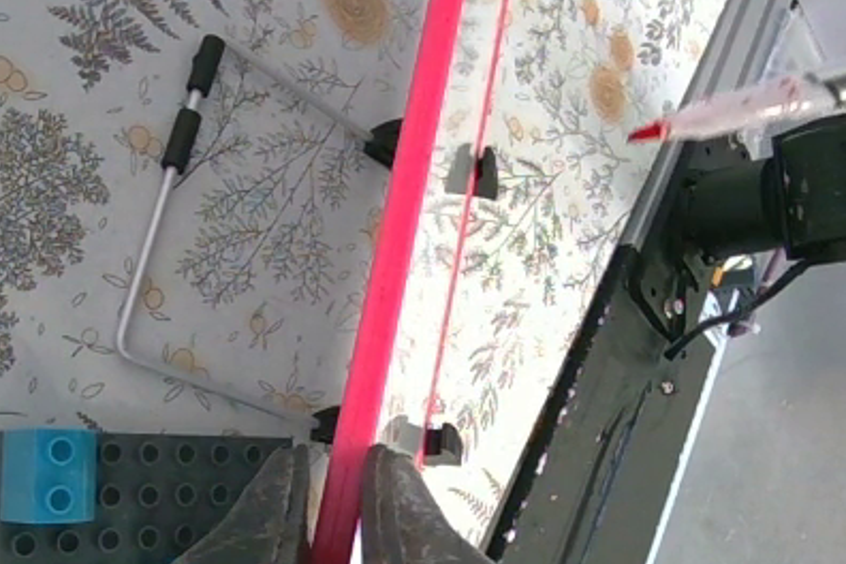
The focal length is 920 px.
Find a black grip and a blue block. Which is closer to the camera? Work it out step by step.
Black grip: at (182, 139), depth ≈ 38.5 cm
Blue block: at (50, 453), depth ≈ 31.4 cm
Depths: 31.4 < 38.5
Answer: blue block
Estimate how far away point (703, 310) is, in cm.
66.2
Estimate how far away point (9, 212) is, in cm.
34.0
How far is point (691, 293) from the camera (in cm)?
64.1
